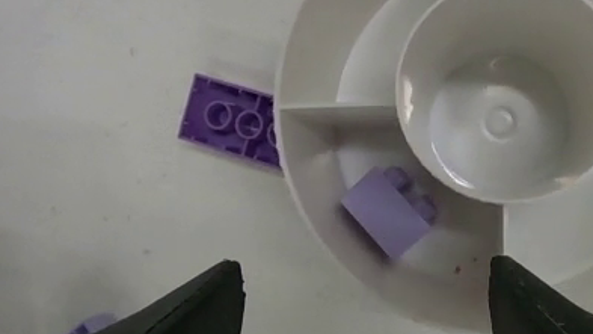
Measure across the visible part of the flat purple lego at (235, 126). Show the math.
Real size ≈ 3.1 cm
Edge pixels: (228, 152), (246, 88)
Size in the image = √((246 - 228)² + (152 - 88)²) = 66 px
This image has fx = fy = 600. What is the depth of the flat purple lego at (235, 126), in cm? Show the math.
Depth = focal length × real size / size in the image = 600 × 3.1 / 66 = 28.2 cm
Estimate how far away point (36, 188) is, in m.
0.314
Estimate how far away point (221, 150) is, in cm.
27.3
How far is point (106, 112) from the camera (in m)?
0.307
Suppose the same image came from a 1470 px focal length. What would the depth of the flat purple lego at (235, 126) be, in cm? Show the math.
Depth = focal length × real size / size in the image = 1470 × 3.1 / 66 = 69.0 cm
